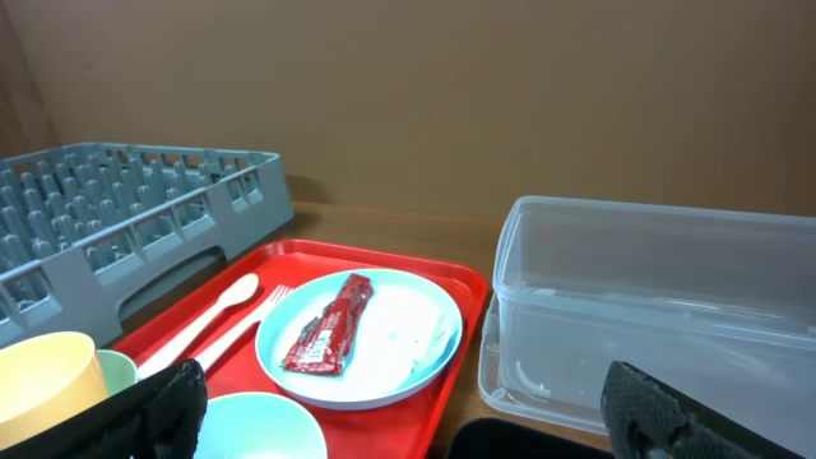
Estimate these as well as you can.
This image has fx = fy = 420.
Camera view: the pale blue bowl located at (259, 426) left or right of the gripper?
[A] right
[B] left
B
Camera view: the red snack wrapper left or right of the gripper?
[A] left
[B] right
A
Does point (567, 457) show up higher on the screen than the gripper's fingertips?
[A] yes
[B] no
B
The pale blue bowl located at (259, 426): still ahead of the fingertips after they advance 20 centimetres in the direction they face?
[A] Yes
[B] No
B
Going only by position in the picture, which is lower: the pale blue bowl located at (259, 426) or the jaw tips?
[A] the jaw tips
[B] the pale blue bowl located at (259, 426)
B
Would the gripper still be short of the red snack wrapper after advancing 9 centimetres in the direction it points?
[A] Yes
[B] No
A
